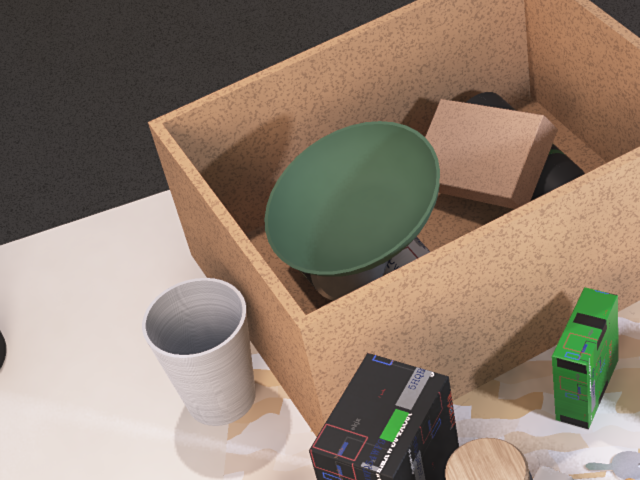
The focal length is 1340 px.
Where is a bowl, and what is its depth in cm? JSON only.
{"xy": [353, 199], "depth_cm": 115.3}
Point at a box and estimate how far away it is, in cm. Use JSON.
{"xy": [489, 152], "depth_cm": 123.1}
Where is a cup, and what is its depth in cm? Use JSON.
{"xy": [200, 328], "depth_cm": 116.5}
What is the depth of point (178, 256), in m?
1.315
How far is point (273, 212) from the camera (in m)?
1.144
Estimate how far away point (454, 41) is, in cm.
130.0
